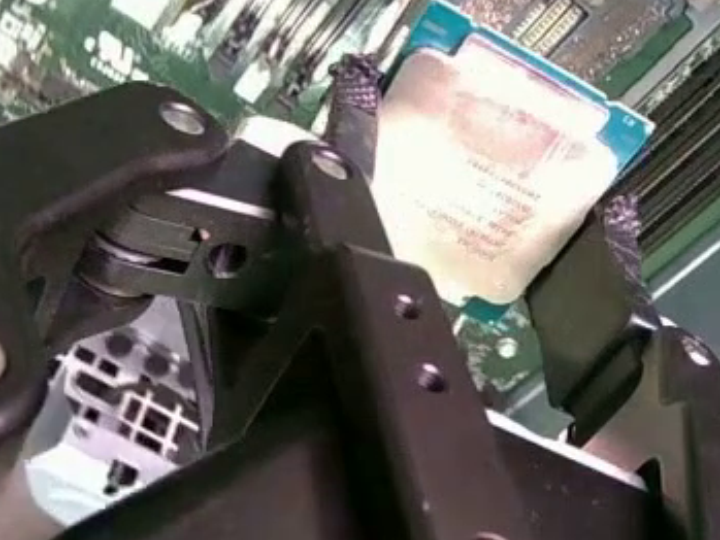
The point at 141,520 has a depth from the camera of 62 millimetres.
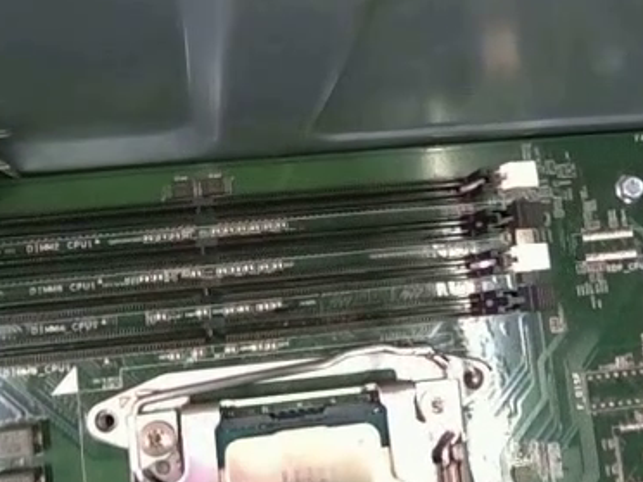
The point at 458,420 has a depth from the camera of 174 millimetres.
